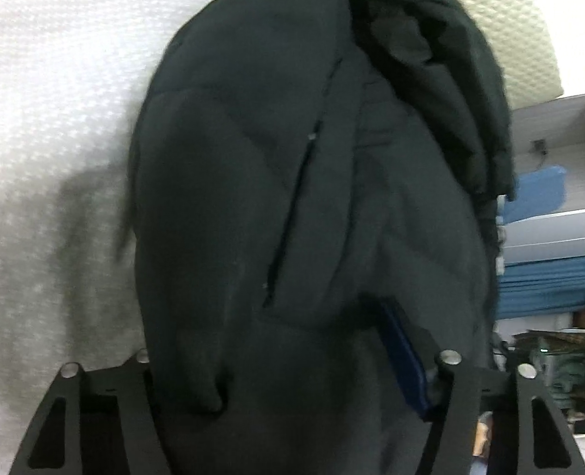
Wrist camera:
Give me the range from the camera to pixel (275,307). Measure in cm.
9.2cm

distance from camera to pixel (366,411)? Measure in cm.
8.2cm

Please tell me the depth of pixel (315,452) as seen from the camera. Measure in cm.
7.0cm

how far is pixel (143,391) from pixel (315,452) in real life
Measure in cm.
5.4cm

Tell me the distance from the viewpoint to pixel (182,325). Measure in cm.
7.2cm

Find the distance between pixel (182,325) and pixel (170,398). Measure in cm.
2.4cm

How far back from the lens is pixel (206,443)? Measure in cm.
6.3cm

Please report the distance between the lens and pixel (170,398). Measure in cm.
6.9cm

